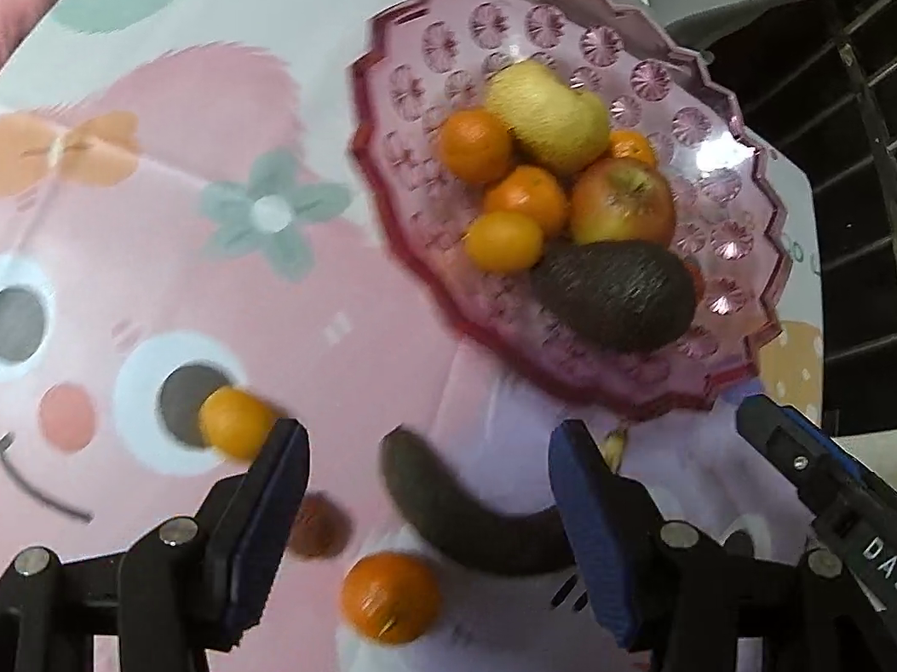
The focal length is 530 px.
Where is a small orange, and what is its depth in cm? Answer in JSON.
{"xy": [389, 593], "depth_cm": 19.3}
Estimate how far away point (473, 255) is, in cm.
25.1
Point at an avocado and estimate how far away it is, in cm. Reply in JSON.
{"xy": [626, 296], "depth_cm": 22.2}
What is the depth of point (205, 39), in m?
0.283
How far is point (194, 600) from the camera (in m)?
0.065
